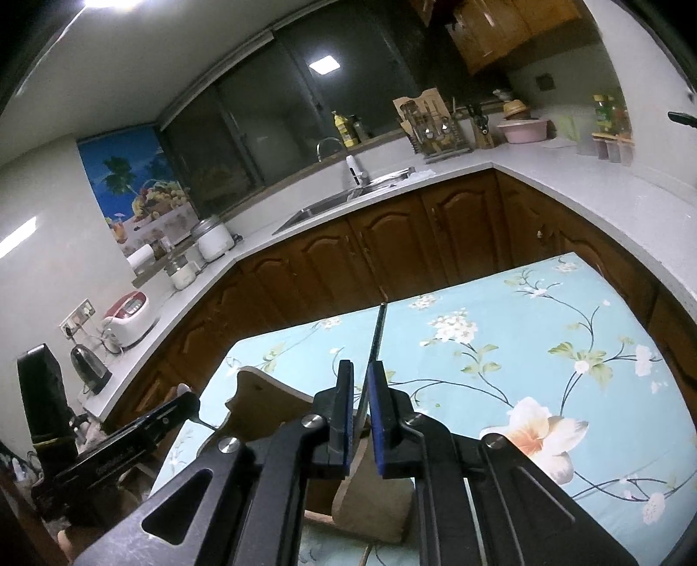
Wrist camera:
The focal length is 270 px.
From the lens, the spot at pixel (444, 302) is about 0.42 m away.
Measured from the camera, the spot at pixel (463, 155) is 1.21 m away.
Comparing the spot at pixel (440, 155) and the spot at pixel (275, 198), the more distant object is the spot at pixel (275, 198).
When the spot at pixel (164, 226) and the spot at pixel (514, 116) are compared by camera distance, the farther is the spot at pixel (164, 226).
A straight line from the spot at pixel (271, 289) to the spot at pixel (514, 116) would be 1.74 m long.
